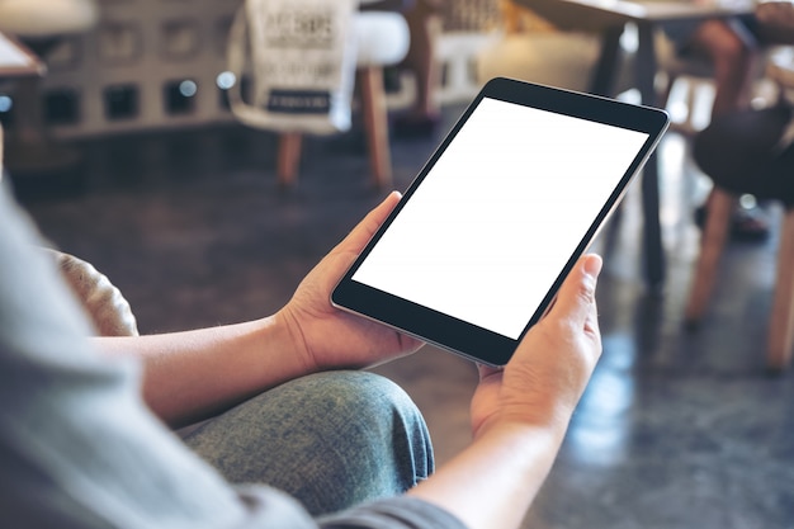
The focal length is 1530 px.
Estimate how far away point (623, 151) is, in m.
0.88
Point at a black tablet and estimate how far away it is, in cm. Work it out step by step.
Position in the image: (499, 216)
Endpoints: (390, 325), (618, 102)
Apparent size = √((618 - 390)² + (325 - 102)²) = 319 px
Physical size ≈ 18.5 cm
Depth = focal length · physical size / apparent size = 1530 · 18.5 / 319 = 88.7 cm
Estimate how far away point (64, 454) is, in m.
0.57
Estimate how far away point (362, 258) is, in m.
0.90
